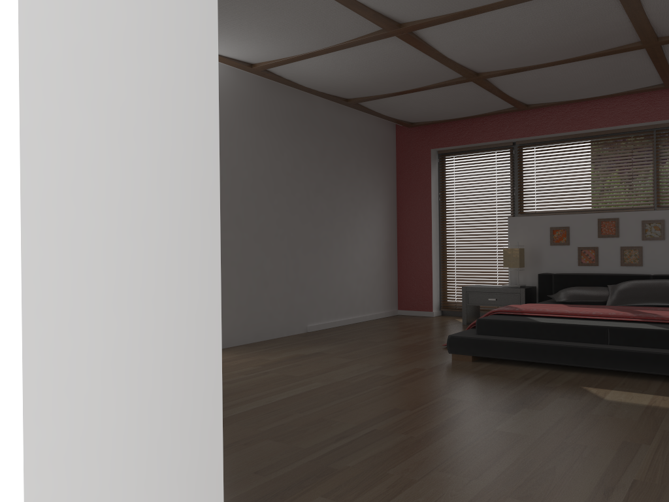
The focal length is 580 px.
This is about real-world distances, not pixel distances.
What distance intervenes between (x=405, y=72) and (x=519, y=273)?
2833 millimetres

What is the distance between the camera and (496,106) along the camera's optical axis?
244 inches

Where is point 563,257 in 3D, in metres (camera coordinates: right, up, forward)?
(2.47, -0.07, 6.25)

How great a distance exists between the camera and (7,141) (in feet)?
1.45

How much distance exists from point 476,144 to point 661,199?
2.09 m

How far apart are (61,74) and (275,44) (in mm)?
3952

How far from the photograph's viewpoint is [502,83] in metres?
5.36

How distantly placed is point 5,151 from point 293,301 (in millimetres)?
5412

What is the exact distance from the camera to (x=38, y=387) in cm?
44

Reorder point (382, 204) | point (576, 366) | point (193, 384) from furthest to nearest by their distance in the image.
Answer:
point (382, 204)
point (576, 366)
point (193, 384)

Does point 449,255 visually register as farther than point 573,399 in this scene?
Yes

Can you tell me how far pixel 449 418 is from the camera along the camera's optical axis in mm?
2866

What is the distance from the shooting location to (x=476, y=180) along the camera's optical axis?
23.3ft

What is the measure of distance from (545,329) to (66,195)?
408cm

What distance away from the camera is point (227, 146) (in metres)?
5.11

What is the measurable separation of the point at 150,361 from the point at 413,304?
7021 millimetres

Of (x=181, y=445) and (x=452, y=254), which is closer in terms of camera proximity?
(x=181, y=445)

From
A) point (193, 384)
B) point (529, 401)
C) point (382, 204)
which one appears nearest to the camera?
point (193, 384)

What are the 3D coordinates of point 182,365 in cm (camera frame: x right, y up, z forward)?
(-14, -11, 55)

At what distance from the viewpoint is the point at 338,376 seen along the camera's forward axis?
387 cm

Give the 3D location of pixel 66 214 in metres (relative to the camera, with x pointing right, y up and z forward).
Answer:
(-0.21, 0.03, 0.46)

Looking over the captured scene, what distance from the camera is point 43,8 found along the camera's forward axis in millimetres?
447

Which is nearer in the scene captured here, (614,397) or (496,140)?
(614,397)
